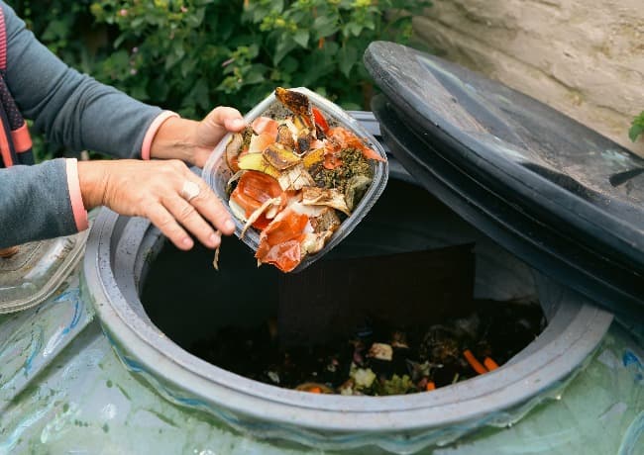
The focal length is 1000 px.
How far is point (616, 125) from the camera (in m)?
1.450
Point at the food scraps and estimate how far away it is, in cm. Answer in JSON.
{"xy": [295, 180], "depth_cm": 104.9}
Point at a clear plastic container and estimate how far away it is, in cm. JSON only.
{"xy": [333, 117], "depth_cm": 112.7}
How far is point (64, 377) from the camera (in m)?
0.996
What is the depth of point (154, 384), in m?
0.941
